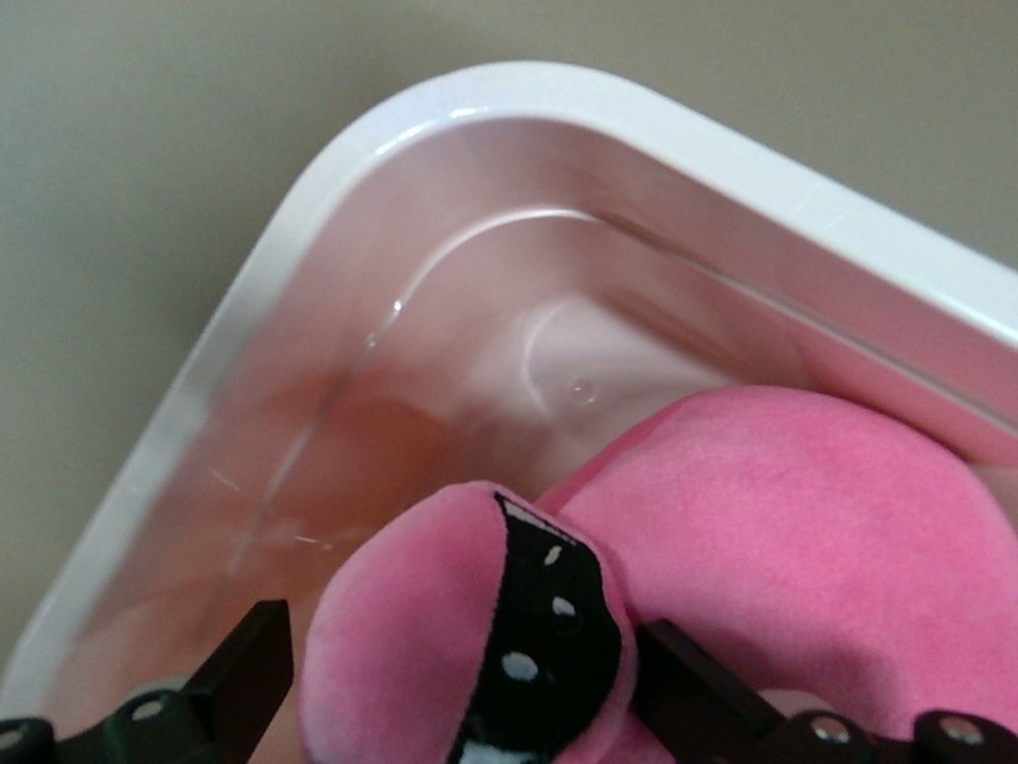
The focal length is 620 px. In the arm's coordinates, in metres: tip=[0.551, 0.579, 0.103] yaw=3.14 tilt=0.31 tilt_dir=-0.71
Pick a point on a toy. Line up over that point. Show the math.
Toy: pixel (796, 526)
Spot straight below the gripper: (472, 608)
Error right in the picture ≈ 0.081 m
Error up in the picture ≈ 0.023 m
Picture right, in the arm's axes = (cos(yaw), sin(yaw)) = (cos(3.14), sin(3.14)) = (-1.000, 0.002)
Picture up, in the arm's axes = (-sin(yaw), cos(yaw)) = (-0.002, -1.000)
Move = error right · picture right + error up · picture up = 0.081 · (-1.000, 0.002) + 0.023 · (-0.002, -1.000) = (-0.081, -0.023) m
Target = tip + move = (0.551, 0.579) + (-0.081, -0.023) = (0.470, 0.556) m
Length of the move = √((-0.081)² + (-0.023)²) = 0.084 m
Lined up already (within 0.02 m)? 0.084 ≥ 0.02, so no
